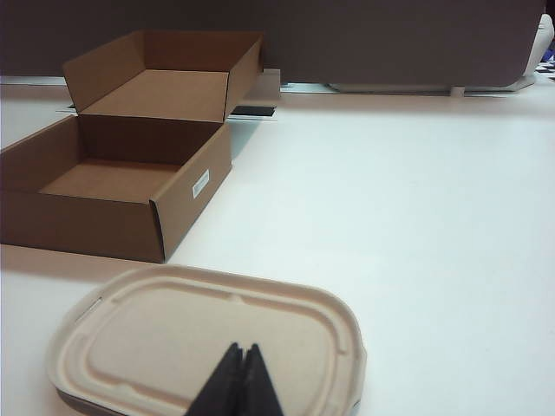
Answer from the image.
side offset from the gripper to the box at (114, 181) (centimeters; positive means right): -19.8
the lid at (137, 348) side relative to gripper (left/right): left
lens-to-box at (114, 181) distance (centimeters): 47.1
